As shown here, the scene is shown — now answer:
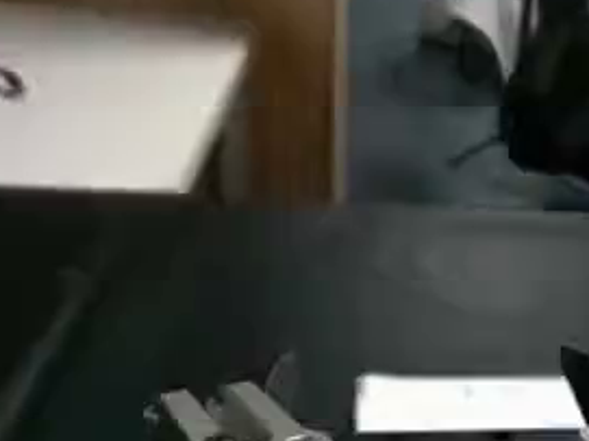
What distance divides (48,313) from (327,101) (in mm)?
639

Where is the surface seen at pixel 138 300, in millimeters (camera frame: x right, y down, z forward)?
(-97, 51, 479)

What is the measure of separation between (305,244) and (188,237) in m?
0.086

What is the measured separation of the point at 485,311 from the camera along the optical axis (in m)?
0.463

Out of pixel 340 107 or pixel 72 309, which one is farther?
pixel 340 107

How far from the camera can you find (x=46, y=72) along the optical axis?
0.895m

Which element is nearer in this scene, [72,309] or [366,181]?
[72,309]

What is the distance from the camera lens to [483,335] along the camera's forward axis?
44.1 cm

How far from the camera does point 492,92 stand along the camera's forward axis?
3366mm

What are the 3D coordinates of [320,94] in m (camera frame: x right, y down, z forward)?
(0.042, -0.183, 1.041)

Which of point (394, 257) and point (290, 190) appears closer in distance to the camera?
point (394, 257)

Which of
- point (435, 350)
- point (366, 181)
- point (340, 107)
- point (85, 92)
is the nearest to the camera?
point (435, 350)

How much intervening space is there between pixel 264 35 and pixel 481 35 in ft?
7.896

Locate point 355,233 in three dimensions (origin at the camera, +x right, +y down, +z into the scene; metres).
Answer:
(0.049, 0.010, 0.549)

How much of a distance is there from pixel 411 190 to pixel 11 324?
2.087m

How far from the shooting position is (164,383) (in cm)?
41.3

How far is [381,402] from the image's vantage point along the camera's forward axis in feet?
1.293

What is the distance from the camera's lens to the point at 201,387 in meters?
0.409

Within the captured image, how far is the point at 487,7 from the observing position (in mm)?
3344

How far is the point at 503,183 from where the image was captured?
2.488 meters

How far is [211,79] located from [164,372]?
1.742 ft

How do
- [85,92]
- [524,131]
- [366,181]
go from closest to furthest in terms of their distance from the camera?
[85,92] < [524,131] < [366,181]

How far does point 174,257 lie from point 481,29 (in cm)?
307.1
